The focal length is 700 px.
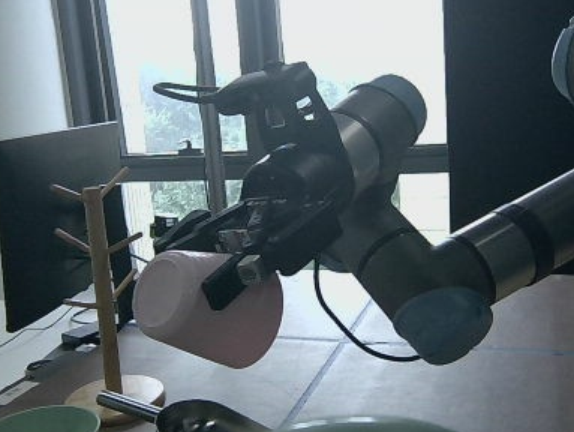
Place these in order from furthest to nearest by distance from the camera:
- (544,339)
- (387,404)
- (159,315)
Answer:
(544,339) > (387,404) > (159,315)

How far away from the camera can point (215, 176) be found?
154.0cm

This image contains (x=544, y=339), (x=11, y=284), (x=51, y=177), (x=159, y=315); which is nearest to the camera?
(x=159, y=315)

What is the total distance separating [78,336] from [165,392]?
1.818 feet

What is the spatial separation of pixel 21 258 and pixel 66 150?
256 mm

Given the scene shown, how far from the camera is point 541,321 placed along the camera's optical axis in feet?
3.68

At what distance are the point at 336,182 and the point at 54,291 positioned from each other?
0.91 metres

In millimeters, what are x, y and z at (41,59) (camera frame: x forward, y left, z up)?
(3008, 1048, 669)

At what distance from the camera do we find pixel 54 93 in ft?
10.17

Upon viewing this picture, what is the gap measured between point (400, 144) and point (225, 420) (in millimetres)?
407

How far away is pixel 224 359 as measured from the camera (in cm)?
47.4

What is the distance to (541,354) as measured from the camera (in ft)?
3.26

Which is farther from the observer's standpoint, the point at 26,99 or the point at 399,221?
the point at 26,99

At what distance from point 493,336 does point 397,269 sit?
56.5 centimetres

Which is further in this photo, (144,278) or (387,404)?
(387,404)

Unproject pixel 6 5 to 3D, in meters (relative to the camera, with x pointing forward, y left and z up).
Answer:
(2.802, 1.112, 0.837)

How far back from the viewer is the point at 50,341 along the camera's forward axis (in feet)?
4.96

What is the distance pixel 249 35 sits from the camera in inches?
115.03

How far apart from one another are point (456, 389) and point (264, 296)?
523 millimetres

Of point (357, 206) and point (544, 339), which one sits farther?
point (544, 339)

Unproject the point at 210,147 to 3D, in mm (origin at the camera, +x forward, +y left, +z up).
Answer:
(1529, 167, 149)

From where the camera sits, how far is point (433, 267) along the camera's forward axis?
571 millimetres

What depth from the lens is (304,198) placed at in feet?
1.67
